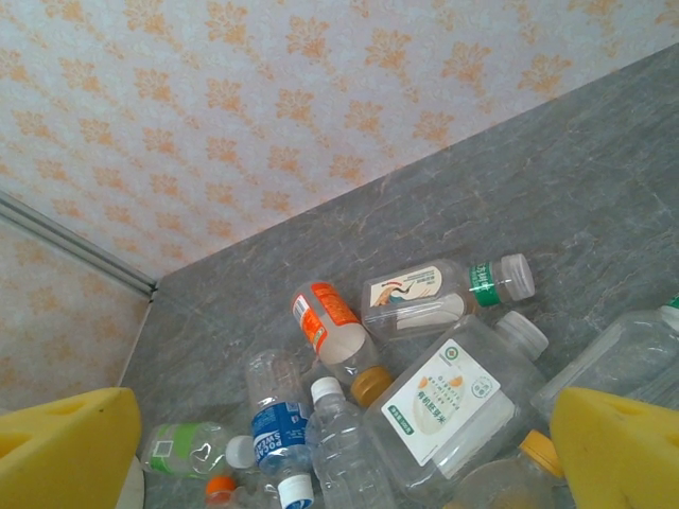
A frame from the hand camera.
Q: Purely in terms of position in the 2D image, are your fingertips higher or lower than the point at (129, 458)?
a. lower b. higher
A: b
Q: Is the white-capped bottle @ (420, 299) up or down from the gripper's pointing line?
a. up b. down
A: b
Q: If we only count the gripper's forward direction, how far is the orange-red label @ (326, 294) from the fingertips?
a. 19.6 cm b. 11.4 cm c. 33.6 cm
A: c
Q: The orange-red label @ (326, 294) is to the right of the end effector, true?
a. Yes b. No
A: b
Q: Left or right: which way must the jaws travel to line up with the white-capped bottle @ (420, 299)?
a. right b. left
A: a
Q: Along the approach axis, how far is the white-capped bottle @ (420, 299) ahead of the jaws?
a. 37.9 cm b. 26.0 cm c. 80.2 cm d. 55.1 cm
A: b
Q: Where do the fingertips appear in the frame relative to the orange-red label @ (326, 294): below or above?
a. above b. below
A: b
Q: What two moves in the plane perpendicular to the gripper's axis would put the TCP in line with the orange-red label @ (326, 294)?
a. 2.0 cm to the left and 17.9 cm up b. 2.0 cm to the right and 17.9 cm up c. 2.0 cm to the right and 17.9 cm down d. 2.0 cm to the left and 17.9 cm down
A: d
